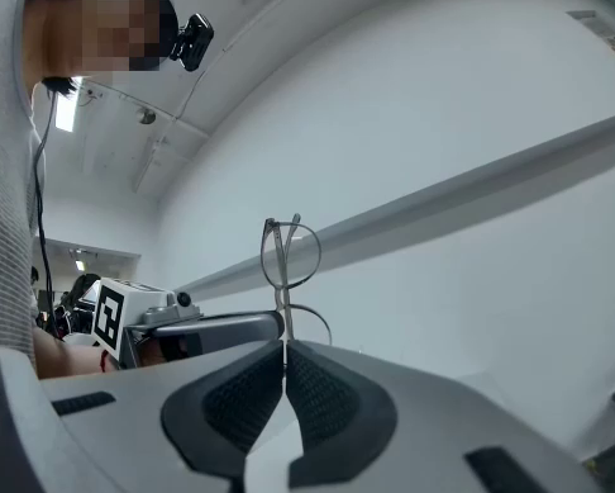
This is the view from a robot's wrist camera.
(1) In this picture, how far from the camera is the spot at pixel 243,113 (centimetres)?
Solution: Roughly 152.9 cm
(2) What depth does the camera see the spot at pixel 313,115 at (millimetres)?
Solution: Roughly 1025 mm
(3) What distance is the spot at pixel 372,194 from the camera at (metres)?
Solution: Roughly 0.749 m
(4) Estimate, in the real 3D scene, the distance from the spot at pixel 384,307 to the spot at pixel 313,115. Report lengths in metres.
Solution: Roughly 1.094 m
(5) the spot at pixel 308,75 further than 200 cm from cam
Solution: No
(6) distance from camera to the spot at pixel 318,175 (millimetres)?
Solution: Roughly 924 mm
